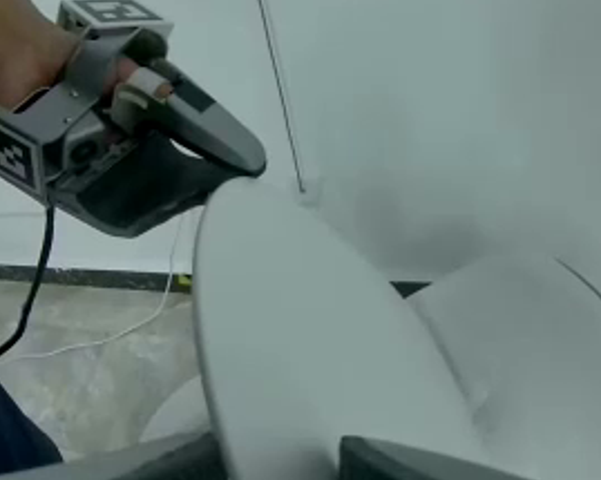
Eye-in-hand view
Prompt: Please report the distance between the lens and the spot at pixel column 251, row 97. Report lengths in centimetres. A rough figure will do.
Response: 81 centimetres.

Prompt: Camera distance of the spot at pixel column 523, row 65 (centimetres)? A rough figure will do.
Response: 73 centimetres.

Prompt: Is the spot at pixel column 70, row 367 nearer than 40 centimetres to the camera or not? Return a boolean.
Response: False

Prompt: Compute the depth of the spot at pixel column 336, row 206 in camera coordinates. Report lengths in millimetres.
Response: 987 millimetres.

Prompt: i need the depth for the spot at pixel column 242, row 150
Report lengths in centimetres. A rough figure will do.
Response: 21 centimetres.

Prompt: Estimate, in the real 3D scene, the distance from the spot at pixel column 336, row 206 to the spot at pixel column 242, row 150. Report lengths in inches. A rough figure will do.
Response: 31 inches.

